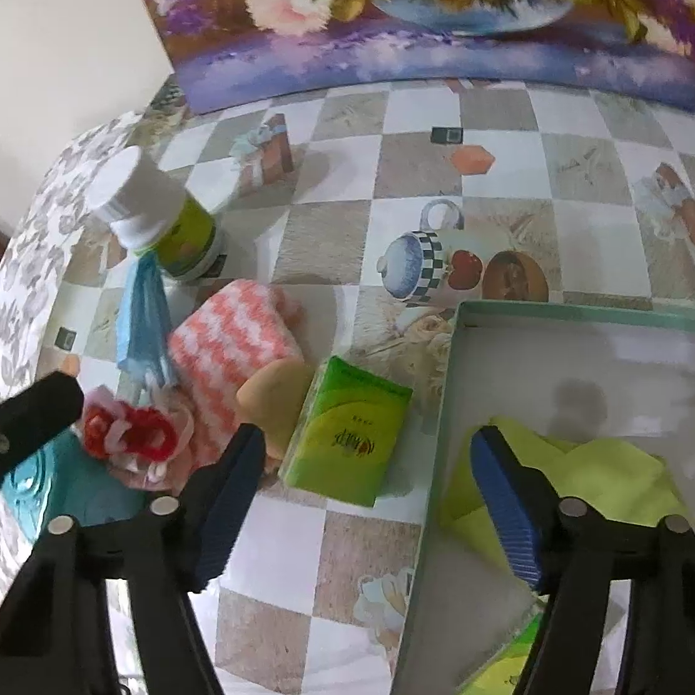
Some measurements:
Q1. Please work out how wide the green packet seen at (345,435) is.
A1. ~48 mm.

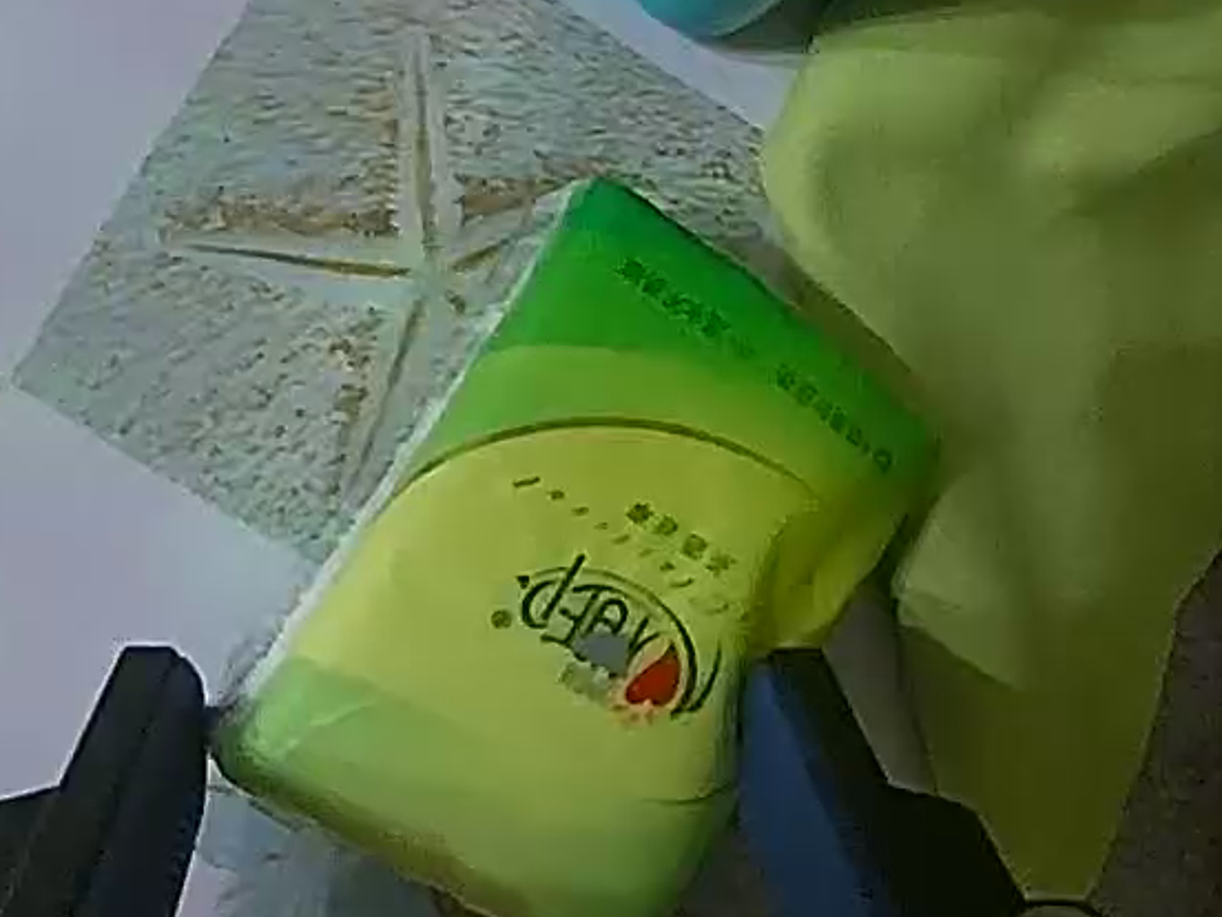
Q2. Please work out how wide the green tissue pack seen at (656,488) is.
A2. ~36 mm.

